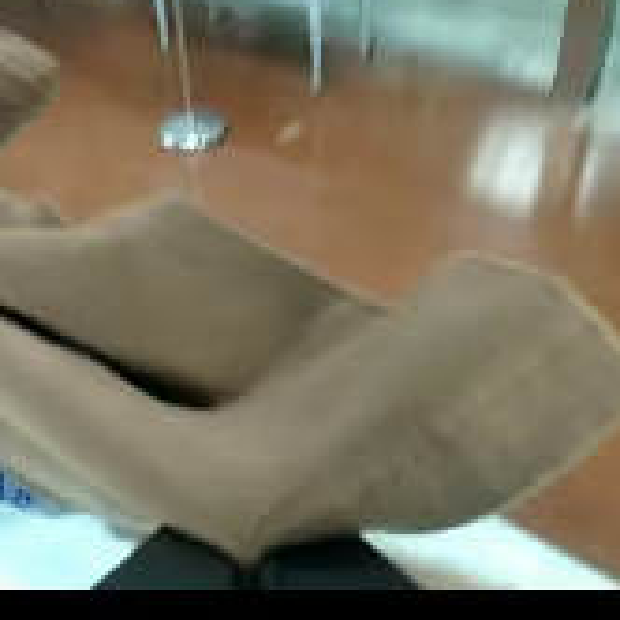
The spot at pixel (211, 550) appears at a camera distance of 14.5 cm.
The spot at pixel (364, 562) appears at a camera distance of 14.2 cm.
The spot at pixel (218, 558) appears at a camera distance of 14.4 cm.
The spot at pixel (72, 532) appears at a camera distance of 84.2 cm.
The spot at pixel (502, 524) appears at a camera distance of 87.0 cm.
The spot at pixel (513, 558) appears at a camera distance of 84.3 cm.
